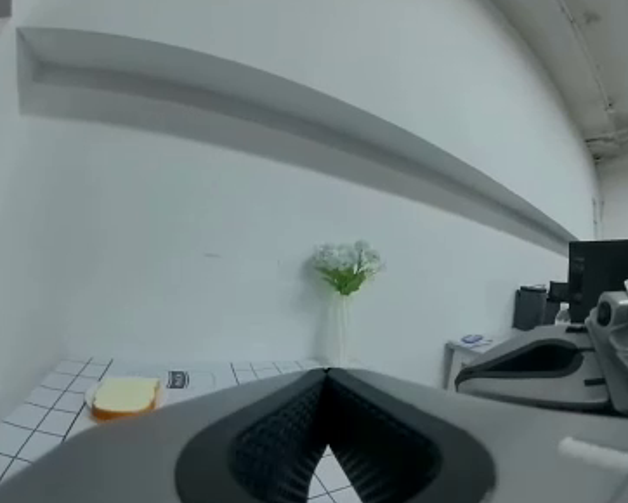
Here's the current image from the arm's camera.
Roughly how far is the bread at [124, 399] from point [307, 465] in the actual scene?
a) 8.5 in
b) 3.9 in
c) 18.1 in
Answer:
c
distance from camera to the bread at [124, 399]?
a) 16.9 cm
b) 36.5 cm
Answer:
b
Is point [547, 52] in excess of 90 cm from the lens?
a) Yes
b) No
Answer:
a
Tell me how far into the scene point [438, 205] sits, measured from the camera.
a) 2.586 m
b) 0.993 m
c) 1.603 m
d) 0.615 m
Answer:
b
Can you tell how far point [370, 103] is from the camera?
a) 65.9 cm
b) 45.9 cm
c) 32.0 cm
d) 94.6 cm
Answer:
a
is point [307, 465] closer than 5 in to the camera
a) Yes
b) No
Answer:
a
